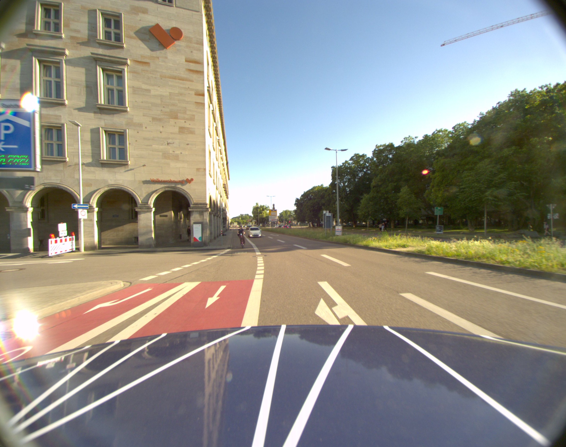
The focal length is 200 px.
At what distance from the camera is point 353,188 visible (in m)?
57.9

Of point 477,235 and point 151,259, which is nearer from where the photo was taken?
point 151,259

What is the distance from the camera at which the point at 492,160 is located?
20.2 meters

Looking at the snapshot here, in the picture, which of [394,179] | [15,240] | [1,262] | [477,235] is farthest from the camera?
[394,179]

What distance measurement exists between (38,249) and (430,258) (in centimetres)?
2345

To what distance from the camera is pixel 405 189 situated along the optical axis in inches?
1173

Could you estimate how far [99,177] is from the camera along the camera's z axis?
548 inches

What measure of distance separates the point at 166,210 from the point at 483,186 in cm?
3030

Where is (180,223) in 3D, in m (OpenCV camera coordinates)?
(-10.81, -0.23, 20.63)

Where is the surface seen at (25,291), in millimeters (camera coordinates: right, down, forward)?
(-7382, 1879, 5674)

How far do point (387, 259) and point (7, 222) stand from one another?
26921 mm

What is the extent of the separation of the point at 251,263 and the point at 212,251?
20.5 feet

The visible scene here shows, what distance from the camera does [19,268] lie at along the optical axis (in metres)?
9.07

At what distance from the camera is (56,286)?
6.08 metres

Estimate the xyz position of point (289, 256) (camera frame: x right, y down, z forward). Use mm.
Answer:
(325, 1687, 11041)

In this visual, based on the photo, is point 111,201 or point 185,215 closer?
point 111,201

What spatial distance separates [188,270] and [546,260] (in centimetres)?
1201

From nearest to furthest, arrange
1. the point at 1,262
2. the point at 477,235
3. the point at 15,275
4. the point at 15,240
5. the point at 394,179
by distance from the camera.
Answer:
the point at 15,275 < the point at 1,262 < the point at 15,240 < the point at 477,235 < the point at 394,179

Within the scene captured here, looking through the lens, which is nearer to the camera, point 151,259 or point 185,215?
point 151,259

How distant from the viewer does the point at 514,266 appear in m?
5.99

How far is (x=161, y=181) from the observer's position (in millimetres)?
14807

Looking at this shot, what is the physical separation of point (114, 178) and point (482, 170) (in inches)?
1300

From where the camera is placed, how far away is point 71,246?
16350 mm
